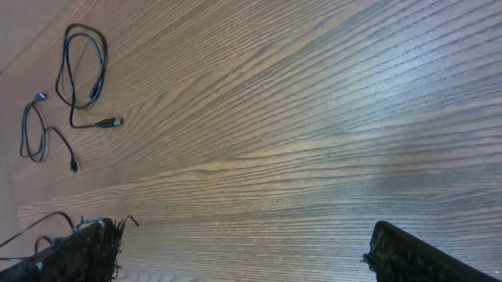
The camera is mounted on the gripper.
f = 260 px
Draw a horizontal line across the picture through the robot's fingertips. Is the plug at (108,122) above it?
yes

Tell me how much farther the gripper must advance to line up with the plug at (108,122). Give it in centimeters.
approx. 34.9 cm

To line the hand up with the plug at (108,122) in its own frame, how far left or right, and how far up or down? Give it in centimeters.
25.2 cm left, then 8.8 cm down

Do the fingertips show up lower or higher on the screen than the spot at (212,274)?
higher

